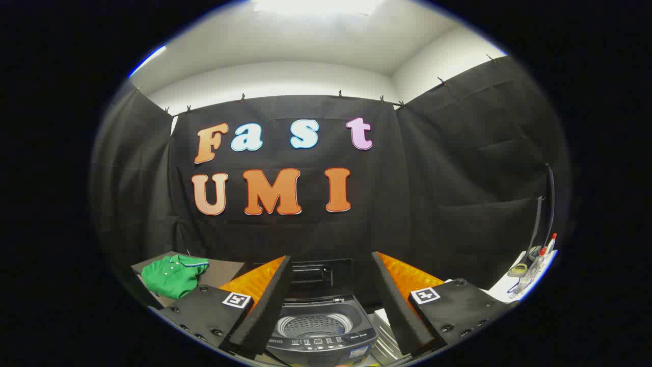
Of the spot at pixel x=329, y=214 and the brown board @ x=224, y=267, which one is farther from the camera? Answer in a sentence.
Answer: The spot at pixel x=329, y=214 lies farther out.
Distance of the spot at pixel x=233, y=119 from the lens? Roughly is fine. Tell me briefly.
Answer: 42 in, roughly.
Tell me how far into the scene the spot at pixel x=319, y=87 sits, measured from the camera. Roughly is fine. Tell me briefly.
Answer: Roughly 64 in.
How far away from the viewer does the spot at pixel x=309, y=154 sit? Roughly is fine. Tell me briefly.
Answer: 43 in, roughly.
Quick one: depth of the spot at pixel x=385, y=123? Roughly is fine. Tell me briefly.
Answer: Roughly 49 in from the viewpoint.
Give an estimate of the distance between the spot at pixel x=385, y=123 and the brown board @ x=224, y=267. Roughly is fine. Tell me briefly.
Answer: Approximately 59 in.
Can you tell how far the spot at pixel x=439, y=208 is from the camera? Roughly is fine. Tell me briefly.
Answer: 36 in from the camera.
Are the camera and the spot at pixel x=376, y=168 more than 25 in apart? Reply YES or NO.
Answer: YES
